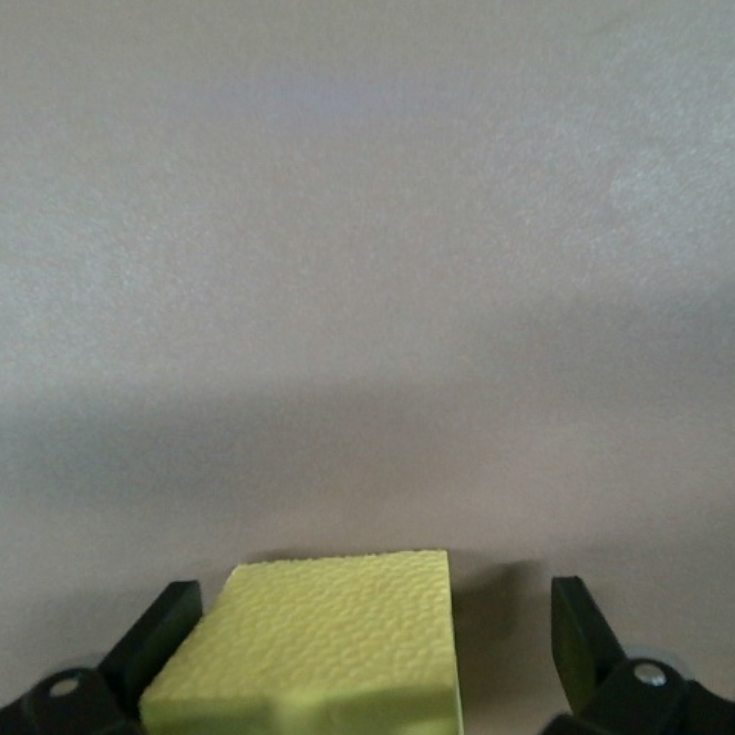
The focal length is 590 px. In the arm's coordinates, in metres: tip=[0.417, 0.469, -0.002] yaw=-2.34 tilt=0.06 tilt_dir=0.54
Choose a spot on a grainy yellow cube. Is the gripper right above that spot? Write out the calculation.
Grainy yellow cube: pixel (317, 642)
Spot straight below the gripper: (379, 585)
Gap right in the image ~ -0.009 m
Gap up in the image ~ 0.007 m (as if seen from straight overhead; perspective puts the point's pixel below the landing spot)
Image right, in the arm's axes = (cos(yaw), sin(yaw)) = (cos(-2.34), sin(-2.34)) = (-0.696, -0.718)
Image up, in the arm's axes = (-sin(yaw), cos(yaw)) = (0.718, -0.696)
Move = gap right * image right + gap up * image up = -0.009 * (-0.696, -0.718) + 0.007 * (0.718, -0.696) = (0.011, 0.002) m
New position = tip + move = (0.417, 0.469) + (0.011, 0.002) = (0.428, 0.471) m
Length of the move = sqrt(0.011**2 + 0.002**2) = 0.011 m
Lined up (within 0.02 m)? 0.011 < 0.02, so yes
